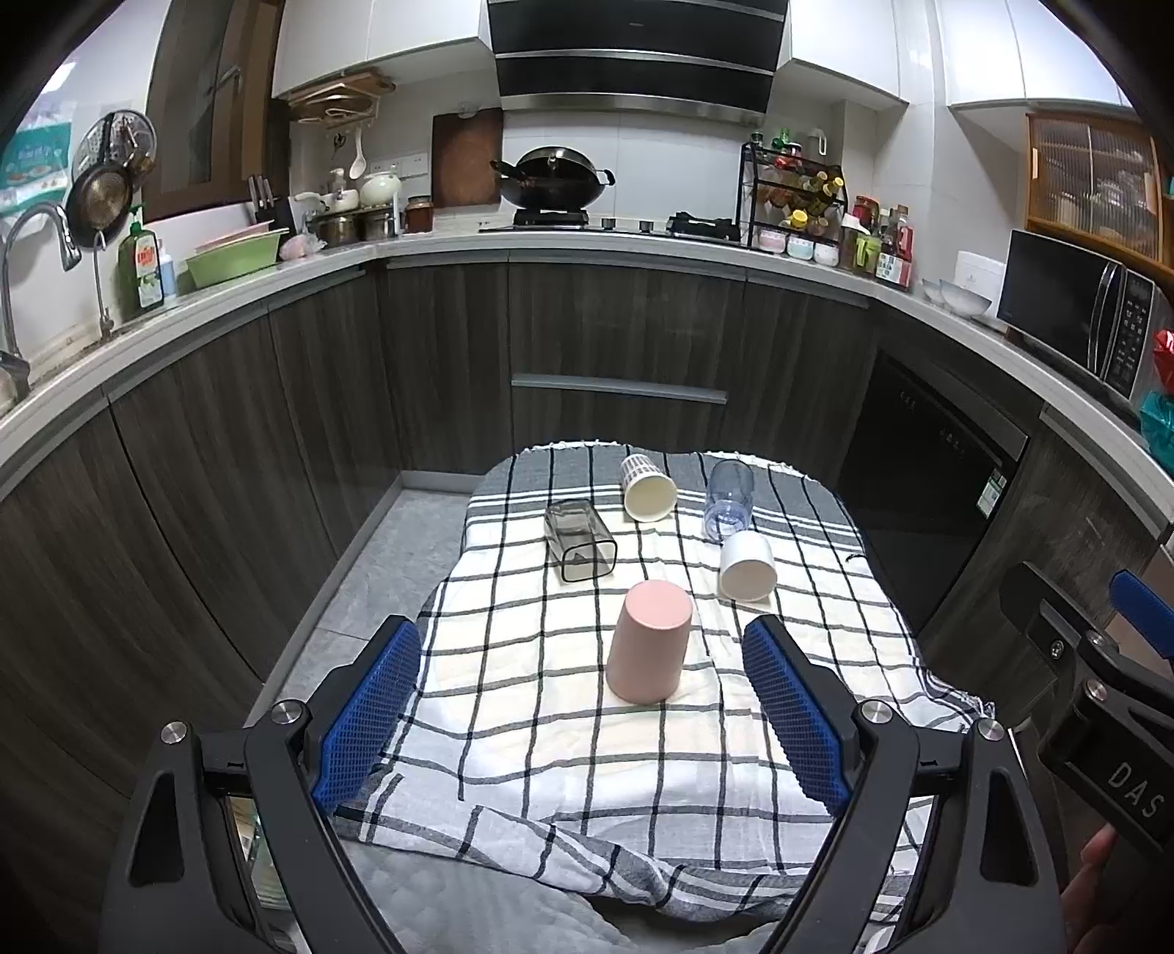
Q: Would the white cup located at (650,494) need a longer hook than the pink cup located at (650,641) to pull it in to the camera?
A: yes
Q: If I tell someone to run a cable straight from the camera to one object, which needs less cable, the white cup located at (650,494) or the pink cup located at (650,641)?
A: the pink cup
Q: Sweeping upward from the bottom border of the picture, would the pink cup located at (650,641) be reached after the white cup located at (650,494)?
A: no
